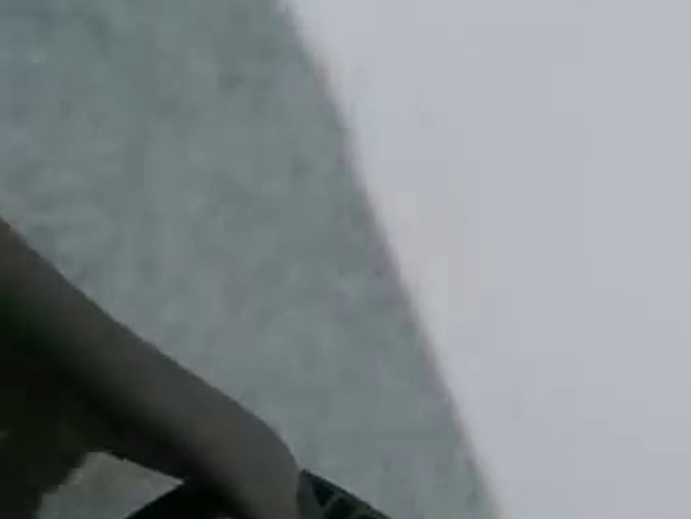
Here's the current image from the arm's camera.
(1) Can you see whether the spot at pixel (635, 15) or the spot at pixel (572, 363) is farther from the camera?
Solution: The spot at pixel (572, 363).
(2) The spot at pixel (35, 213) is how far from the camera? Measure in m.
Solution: Roughly 0.246 metres.
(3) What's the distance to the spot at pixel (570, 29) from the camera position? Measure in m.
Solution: Roughly 0.332 metres.
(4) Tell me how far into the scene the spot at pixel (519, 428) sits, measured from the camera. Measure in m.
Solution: Roughly 0.442 metres.
